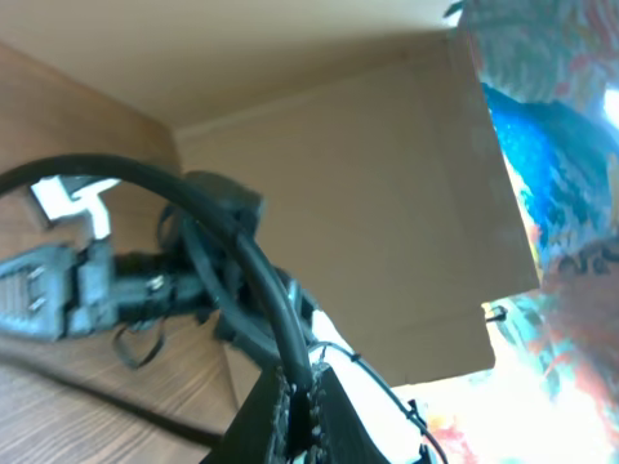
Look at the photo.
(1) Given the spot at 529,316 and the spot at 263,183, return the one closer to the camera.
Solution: spot at 263,183
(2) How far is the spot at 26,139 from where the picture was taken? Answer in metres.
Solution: 0.595
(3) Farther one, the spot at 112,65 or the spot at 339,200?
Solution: spot at 339,200
